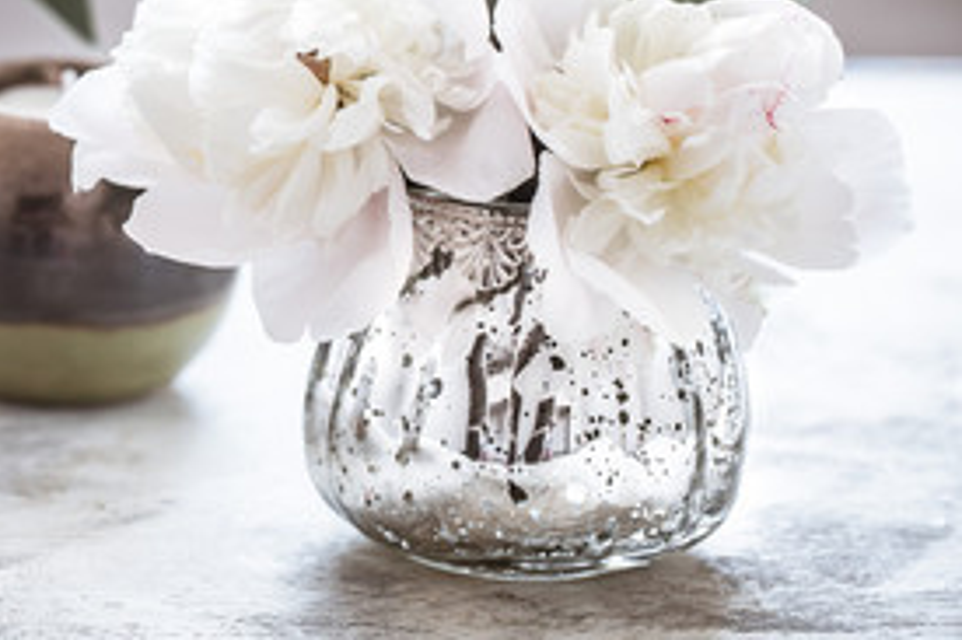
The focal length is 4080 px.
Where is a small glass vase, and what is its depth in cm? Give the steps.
Pixel: (519, 417)
Edges: (313, 361), (736, 477)
Size in the image = √((736 - 313)² + (477 - 361)²) = 439 px
Real size ≈ 9.2 cm
Distance = focal length · real size / size in the image = 4080 · 9.2 / 439 = 85.5 cm
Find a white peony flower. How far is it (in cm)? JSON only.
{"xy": [299, 106], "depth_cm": 80.8}
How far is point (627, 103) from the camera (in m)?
0.796
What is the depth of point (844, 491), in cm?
93.2
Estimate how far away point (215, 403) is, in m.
0.985
